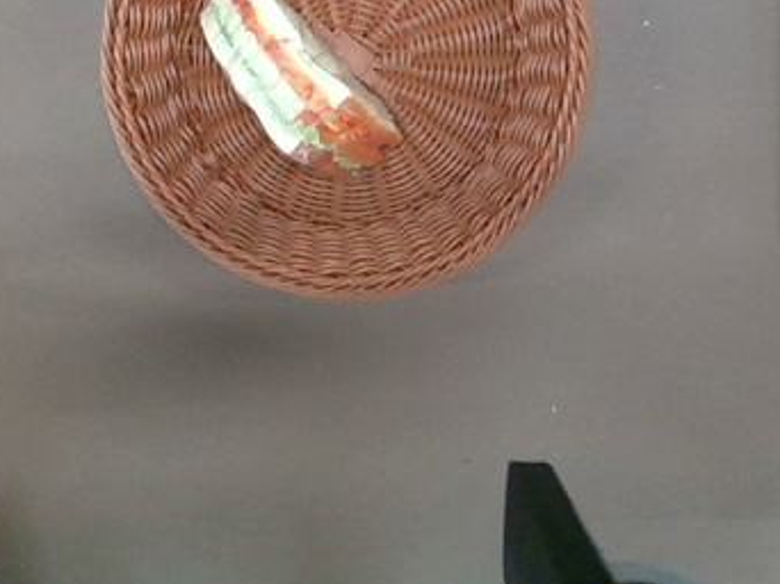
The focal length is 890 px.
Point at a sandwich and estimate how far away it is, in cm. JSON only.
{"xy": [293, 69], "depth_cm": 47.8}
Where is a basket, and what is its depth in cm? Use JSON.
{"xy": [473, 156], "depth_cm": 58.1}
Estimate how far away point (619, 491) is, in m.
0.642
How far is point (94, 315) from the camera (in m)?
0.626
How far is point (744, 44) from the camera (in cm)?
57.5
